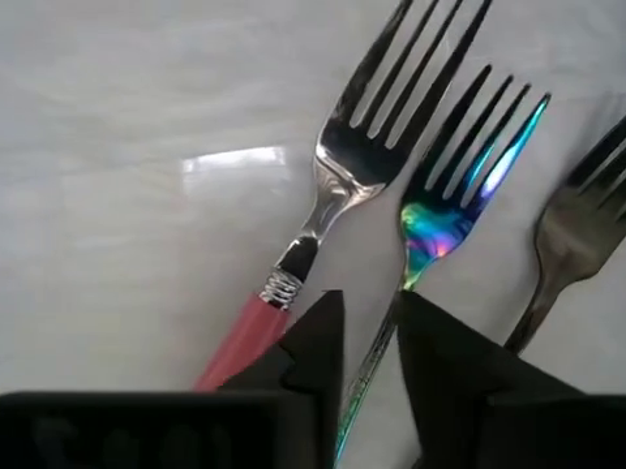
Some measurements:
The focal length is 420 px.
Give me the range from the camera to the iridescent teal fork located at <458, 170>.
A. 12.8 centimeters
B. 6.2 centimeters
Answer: A
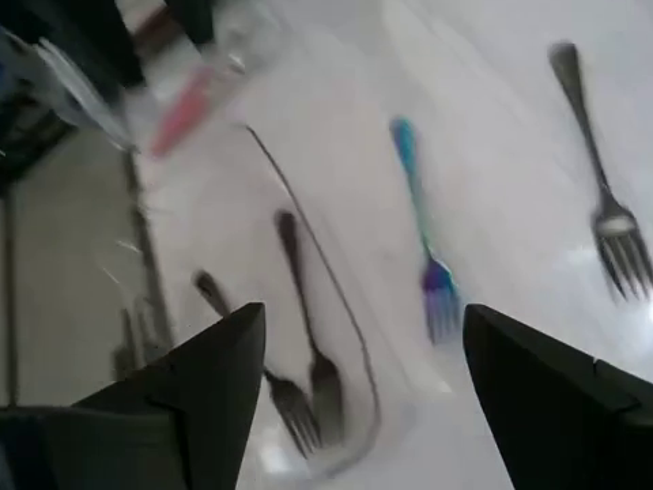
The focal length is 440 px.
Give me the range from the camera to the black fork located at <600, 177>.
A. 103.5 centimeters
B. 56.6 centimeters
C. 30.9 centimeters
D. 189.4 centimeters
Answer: C
